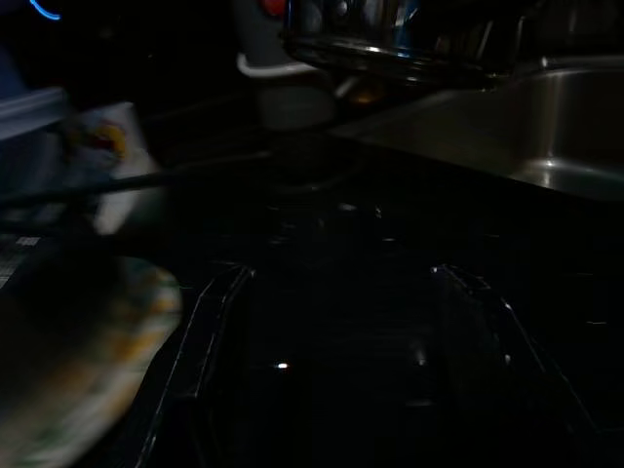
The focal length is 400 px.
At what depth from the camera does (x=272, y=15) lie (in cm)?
45.9

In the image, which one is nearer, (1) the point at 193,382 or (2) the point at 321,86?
(1) the point at 193,382

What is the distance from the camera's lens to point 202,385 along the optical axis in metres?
0.060

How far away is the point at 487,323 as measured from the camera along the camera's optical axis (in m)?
0.074

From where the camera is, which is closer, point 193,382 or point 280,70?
point 193,382

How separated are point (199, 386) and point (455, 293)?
0.058m

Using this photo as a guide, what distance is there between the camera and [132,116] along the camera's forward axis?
0.462 m

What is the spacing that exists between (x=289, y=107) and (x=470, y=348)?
466 millimetres

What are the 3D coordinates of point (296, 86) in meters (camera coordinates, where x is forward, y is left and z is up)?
(0.493, 0.025, 0.176)

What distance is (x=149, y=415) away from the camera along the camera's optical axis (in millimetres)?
56

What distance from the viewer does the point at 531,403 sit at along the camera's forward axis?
60 mm

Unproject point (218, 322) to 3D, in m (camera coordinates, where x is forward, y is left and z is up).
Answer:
(0.072, 0.018, -0.017)

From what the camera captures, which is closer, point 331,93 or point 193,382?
point 193,382

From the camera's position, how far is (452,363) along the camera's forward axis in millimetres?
91

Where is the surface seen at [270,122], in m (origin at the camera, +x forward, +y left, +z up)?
(0.522, 0.061, 0.139)

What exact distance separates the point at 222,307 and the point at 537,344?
0.189ft

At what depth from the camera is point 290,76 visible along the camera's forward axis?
48.6 cm

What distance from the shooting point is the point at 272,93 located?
0.501m

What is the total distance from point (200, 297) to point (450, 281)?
57 mm

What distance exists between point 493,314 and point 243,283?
52 millimetres
